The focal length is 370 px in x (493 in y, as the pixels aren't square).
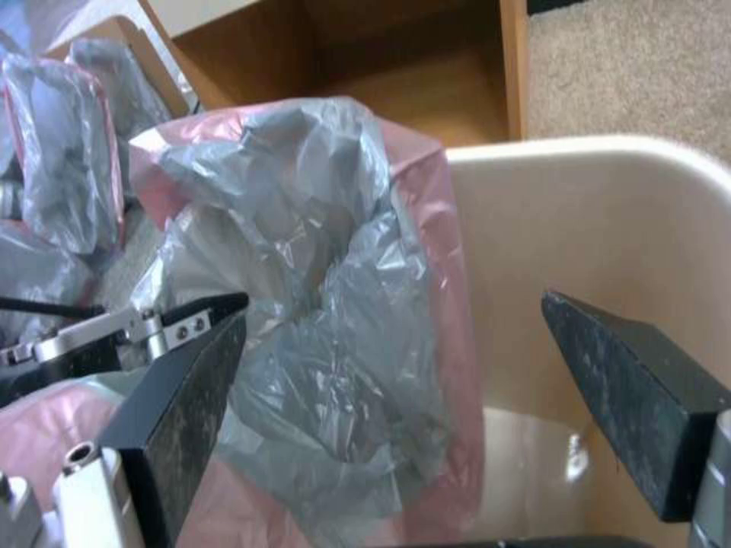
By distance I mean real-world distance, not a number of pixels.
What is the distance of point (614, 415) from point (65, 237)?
36.19 inches

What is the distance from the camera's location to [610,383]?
0.295 ft

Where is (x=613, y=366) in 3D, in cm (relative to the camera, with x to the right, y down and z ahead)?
(5.9, 1.7, 8.8)

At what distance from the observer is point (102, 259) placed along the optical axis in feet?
2.557

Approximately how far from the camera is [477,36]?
23.05 inches

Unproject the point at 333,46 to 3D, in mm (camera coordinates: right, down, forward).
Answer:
(-66, -337, 731)

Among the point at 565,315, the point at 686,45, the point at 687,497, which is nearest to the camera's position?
the point at 687,497

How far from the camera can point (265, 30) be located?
0.592 metres

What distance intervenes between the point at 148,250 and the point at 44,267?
0.562 ft

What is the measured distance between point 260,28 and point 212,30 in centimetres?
10.9

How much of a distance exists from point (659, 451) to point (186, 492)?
10.3 centimetres

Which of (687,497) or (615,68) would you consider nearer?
(687,497)

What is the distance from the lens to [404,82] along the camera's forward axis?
603mm

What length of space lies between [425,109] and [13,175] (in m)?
0.916

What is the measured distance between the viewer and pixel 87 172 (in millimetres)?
737

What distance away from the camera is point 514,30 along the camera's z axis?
34.5 centimetres

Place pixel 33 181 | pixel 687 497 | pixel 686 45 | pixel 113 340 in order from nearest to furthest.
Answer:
pixel 687 497
pixel 113 340
pixel 686 45
pixel 33 181

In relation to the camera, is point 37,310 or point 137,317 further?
point 37,310

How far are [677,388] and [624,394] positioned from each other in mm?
13

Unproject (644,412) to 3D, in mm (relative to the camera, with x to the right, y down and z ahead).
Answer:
(59, 22, 79)

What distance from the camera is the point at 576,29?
0.623 meters

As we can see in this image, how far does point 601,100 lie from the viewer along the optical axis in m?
0.546

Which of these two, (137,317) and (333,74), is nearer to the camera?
(137,317)
